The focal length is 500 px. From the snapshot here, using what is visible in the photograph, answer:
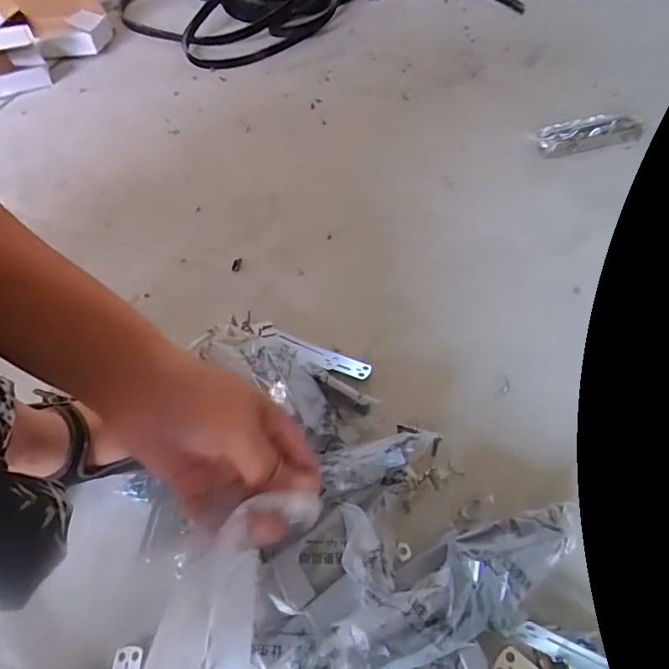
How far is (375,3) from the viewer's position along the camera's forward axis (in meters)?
1.121

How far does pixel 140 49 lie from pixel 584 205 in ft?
3.016

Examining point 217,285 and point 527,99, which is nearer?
point 217,285

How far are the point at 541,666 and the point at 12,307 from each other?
0.425 m

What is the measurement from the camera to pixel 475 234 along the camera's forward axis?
65.6 centimetres

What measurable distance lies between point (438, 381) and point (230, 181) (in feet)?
1.457

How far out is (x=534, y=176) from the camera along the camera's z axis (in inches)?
28.52

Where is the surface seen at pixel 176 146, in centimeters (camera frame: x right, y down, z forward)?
(-25.5, -30.4, 80.8)

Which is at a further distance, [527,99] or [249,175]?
[527,99]

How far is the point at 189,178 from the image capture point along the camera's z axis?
0.764 metres

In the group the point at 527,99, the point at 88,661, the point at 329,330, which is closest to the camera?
the point at 88,661

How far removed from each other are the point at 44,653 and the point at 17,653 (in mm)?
21

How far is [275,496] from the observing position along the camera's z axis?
259mm

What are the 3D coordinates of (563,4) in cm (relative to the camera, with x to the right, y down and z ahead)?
(44.6, -64.2, 97.2)

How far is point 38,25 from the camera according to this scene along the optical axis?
39.13 inches

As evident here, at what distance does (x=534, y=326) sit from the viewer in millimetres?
568

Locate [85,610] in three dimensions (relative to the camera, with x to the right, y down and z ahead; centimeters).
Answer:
(-20.3, 22.5, 40.8)

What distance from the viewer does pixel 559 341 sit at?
562 mm

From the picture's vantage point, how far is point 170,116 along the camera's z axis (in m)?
0.861

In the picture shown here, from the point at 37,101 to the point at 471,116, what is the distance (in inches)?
30.69

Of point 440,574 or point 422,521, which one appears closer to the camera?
point 440,574

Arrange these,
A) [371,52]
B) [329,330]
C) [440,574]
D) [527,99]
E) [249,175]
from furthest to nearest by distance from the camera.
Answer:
[371,52]
[527,99]
[249,175]
[329,330]
[440,574]

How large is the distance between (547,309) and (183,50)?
869 millimetres
